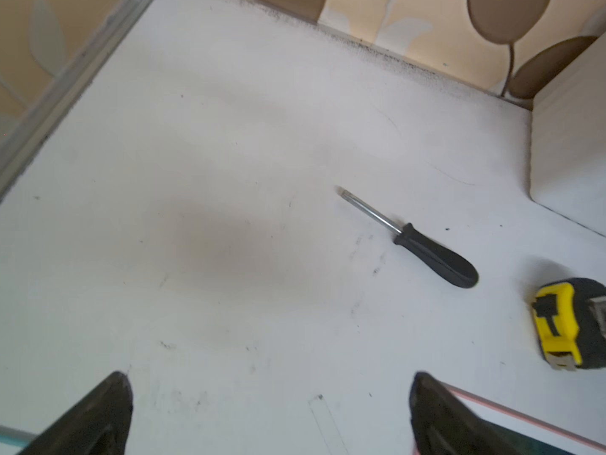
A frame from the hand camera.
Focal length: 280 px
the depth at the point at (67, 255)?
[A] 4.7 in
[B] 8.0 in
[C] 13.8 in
B
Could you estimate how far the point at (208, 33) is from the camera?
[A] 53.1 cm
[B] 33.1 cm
B
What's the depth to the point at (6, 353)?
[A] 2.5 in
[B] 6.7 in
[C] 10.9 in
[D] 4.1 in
B
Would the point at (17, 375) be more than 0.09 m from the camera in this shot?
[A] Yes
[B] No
A
